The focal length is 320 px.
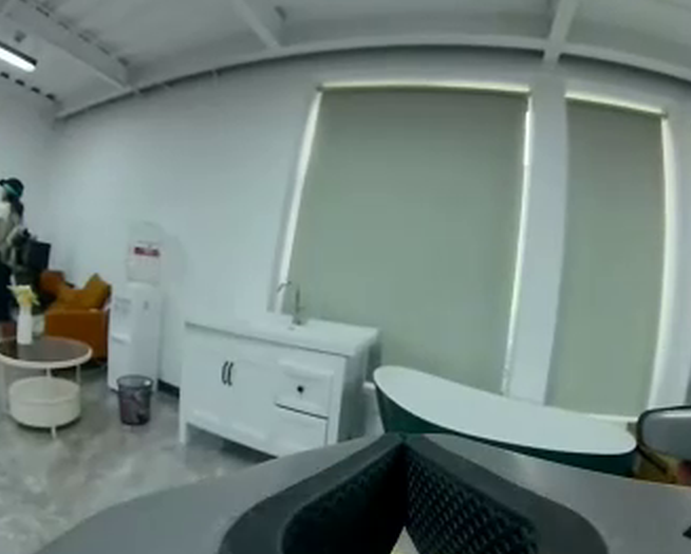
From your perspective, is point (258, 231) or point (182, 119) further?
point (182, 119)

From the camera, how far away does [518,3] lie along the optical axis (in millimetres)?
1433

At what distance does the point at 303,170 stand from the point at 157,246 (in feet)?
4.217

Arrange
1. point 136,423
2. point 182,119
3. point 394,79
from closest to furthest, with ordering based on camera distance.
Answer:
point 136,423
point 394,79
point 182,119

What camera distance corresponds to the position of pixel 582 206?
166.0 centimetres

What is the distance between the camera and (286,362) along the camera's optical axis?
1525 millimetres

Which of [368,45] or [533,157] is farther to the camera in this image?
[368,45]

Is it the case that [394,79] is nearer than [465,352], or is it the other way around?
[465,352]

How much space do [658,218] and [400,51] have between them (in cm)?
215.1

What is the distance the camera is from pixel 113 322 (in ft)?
7.309

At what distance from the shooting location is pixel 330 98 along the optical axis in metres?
2.272

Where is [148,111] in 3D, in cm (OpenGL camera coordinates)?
(-200.5, 163.7, -283.3)

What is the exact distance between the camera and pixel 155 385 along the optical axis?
2.369 meters

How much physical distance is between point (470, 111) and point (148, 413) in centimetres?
294.6

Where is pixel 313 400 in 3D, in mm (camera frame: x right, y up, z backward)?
(-159, -585, -1472)

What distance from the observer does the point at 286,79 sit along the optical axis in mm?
2317

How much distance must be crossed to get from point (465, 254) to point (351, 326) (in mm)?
840

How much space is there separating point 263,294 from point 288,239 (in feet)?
1.380

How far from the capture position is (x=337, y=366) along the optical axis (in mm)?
1445

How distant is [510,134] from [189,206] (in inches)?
96.82

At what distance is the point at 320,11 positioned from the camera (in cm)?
189.6

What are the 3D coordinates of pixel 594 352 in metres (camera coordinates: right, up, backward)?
(1.519, -0.470, -1.583)

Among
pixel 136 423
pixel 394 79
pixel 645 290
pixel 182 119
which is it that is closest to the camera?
pixel 645 290
